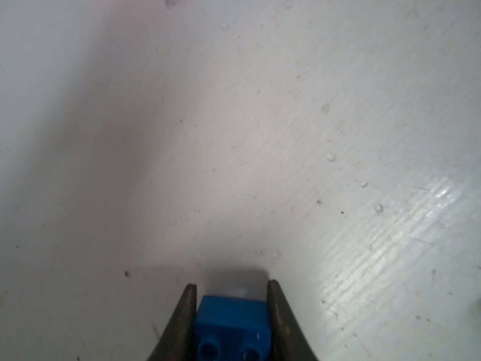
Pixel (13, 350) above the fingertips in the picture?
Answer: No
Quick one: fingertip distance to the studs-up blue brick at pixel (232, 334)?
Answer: Roughly 2.1 centimetres
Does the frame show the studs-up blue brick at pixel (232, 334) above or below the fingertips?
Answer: Below
